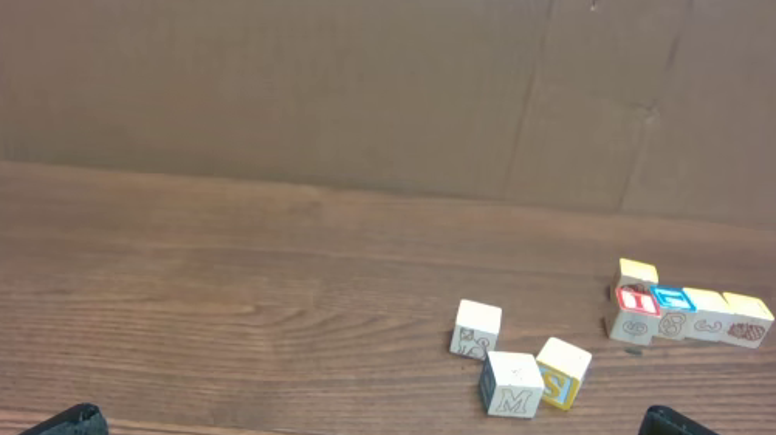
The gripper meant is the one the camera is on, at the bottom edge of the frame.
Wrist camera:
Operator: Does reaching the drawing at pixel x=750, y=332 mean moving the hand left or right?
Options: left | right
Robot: right
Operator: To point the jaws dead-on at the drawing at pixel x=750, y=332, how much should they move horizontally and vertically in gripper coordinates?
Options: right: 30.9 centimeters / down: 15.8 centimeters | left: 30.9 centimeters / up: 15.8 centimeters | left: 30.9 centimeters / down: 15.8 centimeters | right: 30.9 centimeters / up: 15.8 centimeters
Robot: right: 30.9 centimeters / down: 15.8 centimeters
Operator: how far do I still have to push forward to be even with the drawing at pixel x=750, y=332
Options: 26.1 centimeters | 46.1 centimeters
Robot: 26.1 centimeters
